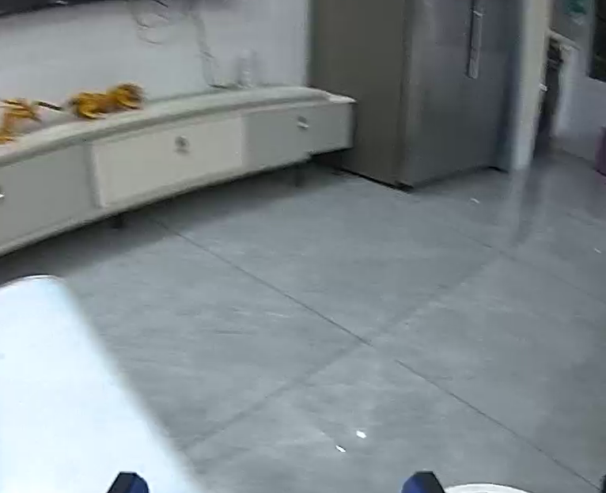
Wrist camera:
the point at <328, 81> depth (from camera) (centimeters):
217
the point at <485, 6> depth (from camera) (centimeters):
202
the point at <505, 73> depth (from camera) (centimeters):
236
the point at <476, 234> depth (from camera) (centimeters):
174
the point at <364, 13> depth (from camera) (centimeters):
192
